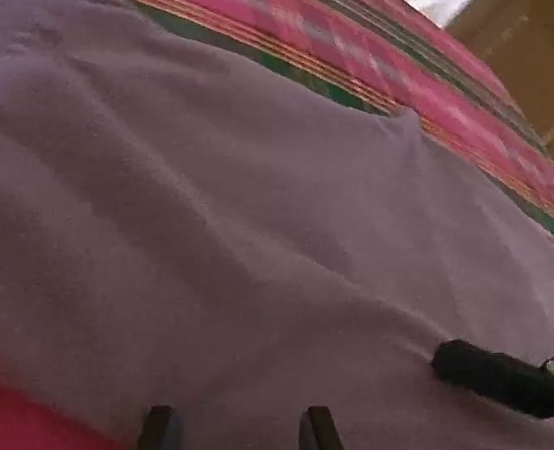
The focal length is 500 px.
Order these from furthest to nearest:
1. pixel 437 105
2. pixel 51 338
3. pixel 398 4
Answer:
pixel 398 4
pixel 437 105
pixel 51 338

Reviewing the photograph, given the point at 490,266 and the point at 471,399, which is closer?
the point at 471,399

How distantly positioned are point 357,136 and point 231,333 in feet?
0.482

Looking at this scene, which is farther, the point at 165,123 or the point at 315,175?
the point at 315,175

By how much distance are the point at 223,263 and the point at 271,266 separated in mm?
18

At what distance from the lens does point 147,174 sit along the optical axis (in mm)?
144

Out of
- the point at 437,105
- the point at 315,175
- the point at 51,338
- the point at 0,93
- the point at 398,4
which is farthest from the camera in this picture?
the point at 398,4

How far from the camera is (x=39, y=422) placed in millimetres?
111

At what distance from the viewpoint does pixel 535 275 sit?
30.3cm

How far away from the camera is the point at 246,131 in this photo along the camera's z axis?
193 millimetres

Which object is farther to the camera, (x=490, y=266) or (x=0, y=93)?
(x=490, y=266)

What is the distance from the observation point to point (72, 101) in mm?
142

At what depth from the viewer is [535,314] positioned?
27.4cm

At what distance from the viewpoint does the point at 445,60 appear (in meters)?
0.613

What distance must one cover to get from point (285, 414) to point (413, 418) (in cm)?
5.7

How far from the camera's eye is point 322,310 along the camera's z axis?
160 mm

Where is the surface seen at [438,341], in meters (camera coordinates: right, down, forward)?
(0.067, 0.046, 0.192)

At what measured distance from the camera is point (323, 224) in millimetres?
194

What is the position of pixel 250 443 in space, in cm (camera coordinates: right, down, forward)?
(-0.7, 6.0, 12.6)

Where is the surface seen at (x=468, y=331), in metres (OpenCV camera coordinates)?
(0.093, 0.049, 0.222)

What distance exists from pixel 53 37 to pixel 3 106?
4.1 cm

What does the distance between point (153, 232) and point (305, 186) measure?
0.256 ft

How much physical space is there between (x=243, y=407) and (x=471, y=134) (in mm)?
421
